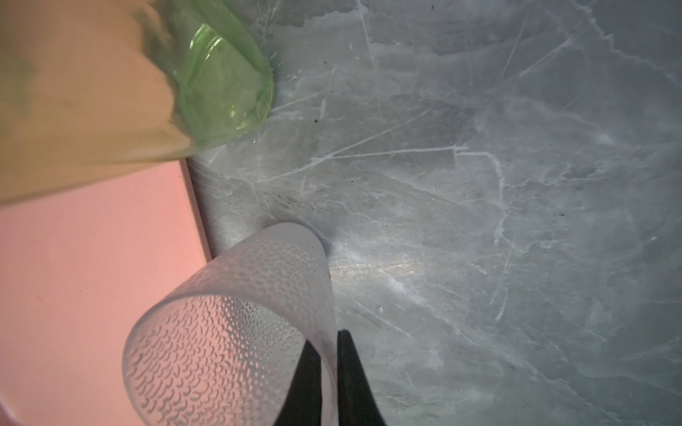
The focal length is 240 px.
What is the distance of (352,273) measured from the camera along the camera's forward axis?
18.1 centimetres

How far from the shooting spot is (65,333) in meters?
0.210

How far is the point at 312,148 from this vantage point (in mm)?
158

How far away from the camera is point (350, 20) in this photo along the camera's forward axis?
138 mm

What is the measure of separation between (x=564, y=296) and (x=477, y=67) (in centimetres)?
16.5

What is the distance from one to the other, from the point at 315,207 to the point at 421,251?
8.1 cm

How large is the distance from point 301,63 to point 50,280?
0.847 ft

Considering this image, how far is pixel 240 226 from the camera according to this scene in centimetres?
17.6

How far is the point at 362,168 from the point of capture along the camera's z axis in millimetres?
160

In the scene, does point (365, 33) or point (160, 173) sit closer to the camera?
point (365, 33)

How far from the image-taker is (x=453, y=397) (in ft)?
0.674

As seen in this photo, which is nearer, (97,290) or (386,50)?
(386,50)

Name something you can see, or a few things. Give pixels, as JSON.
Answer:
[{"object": "frosted glass", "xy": [240, 295]}]

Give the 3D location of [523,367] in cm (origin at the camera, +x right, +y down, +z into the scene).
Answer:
(15.3, 12.1, 19.3)

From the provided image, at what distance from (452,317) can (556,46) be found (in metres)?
0.175

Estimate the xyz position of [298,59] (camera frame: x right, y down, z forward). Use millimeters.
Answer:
(-21, -84, 145)

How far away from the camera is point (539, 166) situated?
0.152 meters

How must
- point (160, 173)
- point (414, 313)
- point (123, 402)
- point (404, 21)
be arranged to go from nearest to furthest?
1. point (404, 21)
2. point (160, 173)
3. point (414, 313)
4. point (123, 402)
